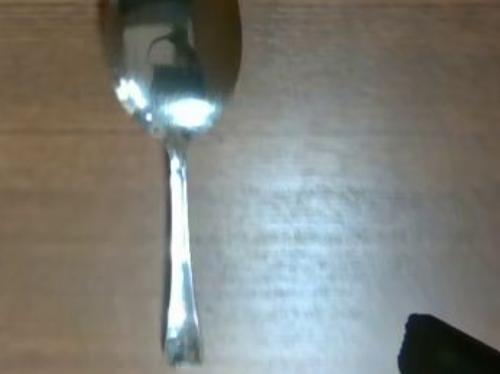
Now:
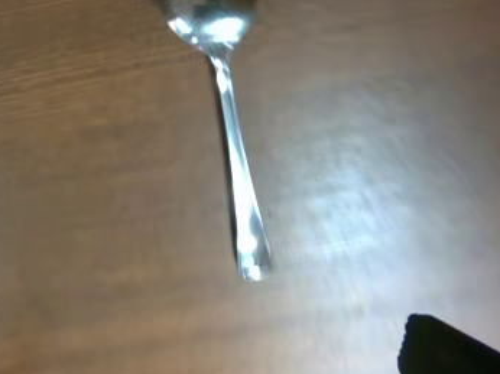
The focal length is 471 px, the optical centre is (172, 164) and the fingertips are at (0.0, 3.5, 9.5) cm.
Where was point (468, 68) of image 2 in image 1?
[458, 197]
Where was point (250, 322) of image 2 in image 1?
out of view
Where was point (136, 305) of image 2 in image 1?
out of view
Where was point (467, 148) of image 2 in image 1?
[433, 274]
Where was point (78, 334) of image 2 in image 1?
out of view
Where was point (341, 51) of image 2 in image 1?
[319, 156]
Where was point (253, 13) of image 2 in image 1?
[228, 98]
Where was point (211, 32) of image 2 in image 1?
[172, 113]
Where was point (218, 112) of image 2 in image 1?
[166, 197]
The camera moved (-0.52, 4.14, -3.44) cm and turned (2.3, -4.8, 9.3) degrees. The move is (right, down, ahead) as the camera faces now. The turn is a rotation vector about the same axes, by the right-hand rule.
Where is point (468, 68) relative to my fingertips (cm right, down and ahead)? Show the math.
In image 1: (458, 197)
Lens distortion: small
Corrected for the turn = (458, 197) rotated by (-2.3, 4.8, -9.3) degrees = (519, 166)
Parallax in y = 166 − 68 = 98 px
Pixels from centre = 166 − 164 = 2 px
Depth = (focal length × move down − pixels from centre × move ahead) / parallax = (471 × 4.14 − 2 × (-3.44)) / 98 = (1949.94 − (-6.88)) / 98 = 1956.82 / 98 = 20.0 cm
Right of the camera ≈ 12.8 cm
Down from the camera ≈ -4.1 cm
From the fingertips = (right, down, depth) − fingertips = (12.8, -4.1, 20.0) − (0.0, 3.5, 9.5) = (12.8, -7.6, 10.5) cm
Is that point where the fingertips would close? no
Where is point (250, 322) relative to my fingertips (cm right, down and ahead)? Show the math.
In image 1: out of view, so can't triangulate
Depth by eye ≈ 26.9 cm
Right of the camera = (x − centre x) × depth / focal length = (250 − 172) × 26.9 / 471 = 4.5 cm
Down from the camera = (y − centre y) × depth / focal length = (322 − 164) × 26.9 / 471 = 9.0 cm
From the fingertips = (right, down, depth) − fingertips = (4.5, 9.0, 26.9) − (0.0, 3.5, 9.5) = (4.5, 5.5, 17.4) cm
Is that point where the fingertips would close? no
